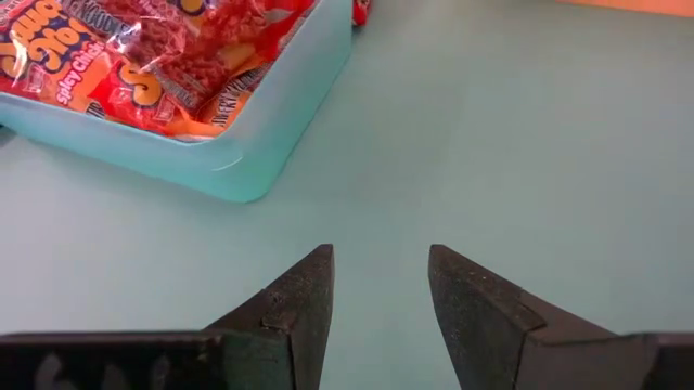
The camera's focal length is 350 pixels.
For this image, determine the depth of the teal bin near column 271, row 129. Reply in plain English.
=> Its depth is about 19.9 cm.
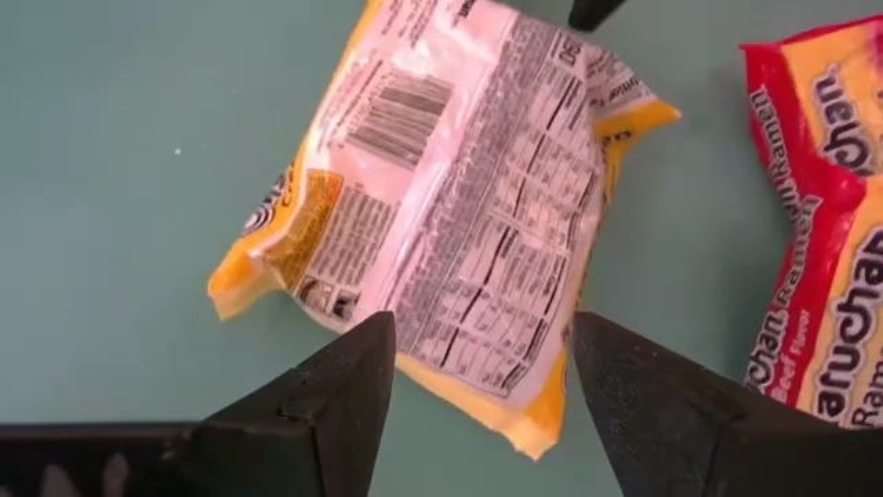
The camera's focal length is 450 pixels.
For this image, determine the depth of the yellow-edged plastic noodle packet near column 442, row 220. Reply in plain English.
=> Its depth is about 12.6 cm.
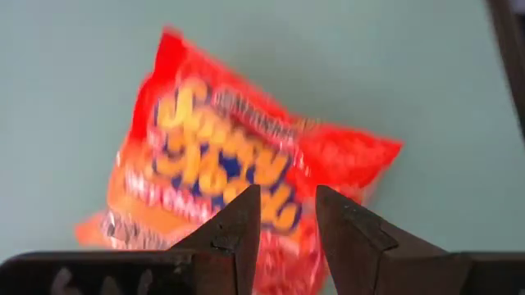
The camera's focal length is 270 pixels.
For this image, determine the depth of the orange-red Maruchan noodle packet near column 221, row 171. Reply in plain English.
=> Its depth is about 11.2 cm.
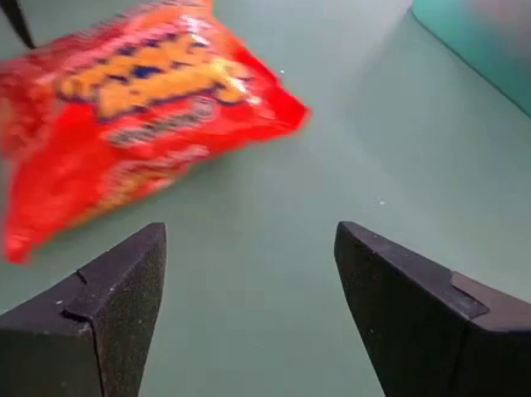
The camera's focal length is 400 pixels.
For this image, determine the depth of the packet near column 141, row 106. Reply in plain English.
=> Its depth is about 16.7 cm.
